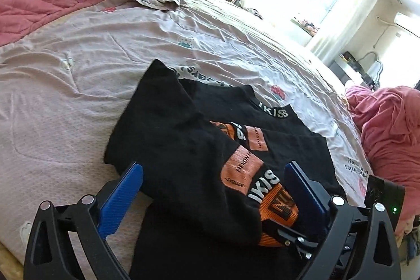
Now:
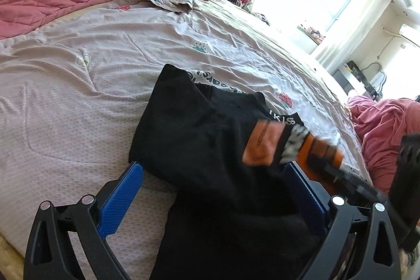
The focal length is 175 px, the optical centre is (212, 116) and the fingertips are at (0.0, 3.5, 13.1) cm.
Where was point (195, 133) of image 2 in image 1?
[178, 129]
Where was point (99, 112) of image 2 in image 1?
[81, 113]
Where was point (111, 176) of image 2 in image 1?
[89, 175]
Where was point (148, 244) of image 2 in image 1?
[125, 244]
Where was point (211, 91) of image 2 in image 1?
[195, 86]
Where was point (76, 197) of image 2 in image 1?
[56, 196]
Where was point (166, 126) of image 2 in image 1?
[147, 124]
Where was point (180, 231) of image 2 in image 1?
[156, 231]
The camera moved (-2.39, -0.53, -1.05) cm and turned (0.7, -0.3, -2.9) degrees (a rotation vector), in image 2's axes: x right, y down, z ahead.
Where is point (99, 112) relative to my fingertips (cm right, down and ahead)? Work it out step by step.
Same point in image 1: (81, 113)
Lens distortion: too large to triangulate
Depth by eye: about 18.9 cm
Right of the camera: about -14.3 cm
Down from the camera: about -0.4 cm
Offset = (right, down, depth) - fingertips = (-14.3, -0.4, 18.9) - (0.0, 3.5, 13.1) = (-14.3, -3.9, 5.8) cm
Between the fingers? no
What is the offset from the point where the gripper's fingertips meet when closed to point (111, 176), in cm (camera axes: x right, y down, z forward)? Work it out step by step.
Same point in image 1: (89, 175)
Lens distortion: too large to triangulate
Depth by eye: about 14.6 cm
Right of the camera: about -10.1 cm
Down from the camera: about 6.0 cm
Offset = (right, down, depth) - fingertips = (-10.1, 6.0, 14.6) - (0.0, 3.5, 13.1) = (-10.1, 2.5, 1.5) cm
Between the fingers? no
